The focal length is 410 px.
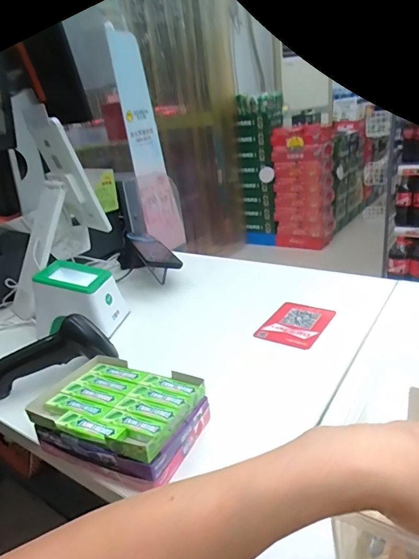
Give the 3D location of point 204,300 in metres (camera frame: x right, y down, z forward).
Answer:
(-0.011, 0.048, 0.922)

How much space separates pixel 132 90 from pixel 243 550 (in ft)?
3.551

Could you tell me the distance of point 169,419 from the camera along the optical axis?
414mm

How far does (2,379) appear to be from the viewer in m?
0.572

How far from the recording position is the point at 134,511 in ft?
0.724

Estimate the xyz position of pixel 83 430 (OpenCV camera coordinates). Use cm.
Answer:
(-12.7, 15.3, 41.2)

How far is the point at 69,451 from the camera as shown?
1.420ft

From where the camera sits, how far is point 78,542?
0.699 ft

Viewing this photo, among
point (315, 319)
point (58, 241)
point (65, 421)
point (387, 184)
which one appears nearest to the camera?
point (65, 421)

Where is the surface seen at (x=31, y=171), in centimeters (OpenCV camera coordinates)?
(-46.5, -28.2, 106.7)

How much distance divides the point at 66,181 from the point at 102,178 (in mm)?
250

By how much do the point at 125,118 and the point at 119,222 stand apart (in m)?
0.272

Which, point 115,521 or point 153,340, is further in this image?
point 153,340

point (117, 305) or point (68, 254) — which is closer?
point (117, 305)

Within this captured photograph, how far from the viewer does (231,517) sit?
0.679 feet

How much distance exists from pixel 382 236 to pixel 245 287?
1702mm

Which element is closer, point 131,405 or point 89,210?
point 131,405

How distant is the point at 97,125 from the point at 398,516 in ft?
4.970

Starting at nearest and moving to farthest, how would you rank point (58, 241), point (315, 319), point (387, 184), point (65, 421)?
point (65, 421) < point (315, 319) < point (58, 241) < point (387, 184)

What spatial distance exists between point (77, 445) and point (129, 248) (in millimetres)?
631

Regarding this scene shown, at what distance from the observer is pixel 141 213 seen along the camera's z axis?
113.5 cm

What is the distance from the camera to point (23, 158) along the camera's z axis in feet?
3.397

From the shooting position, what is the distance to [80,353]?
620 millimetres
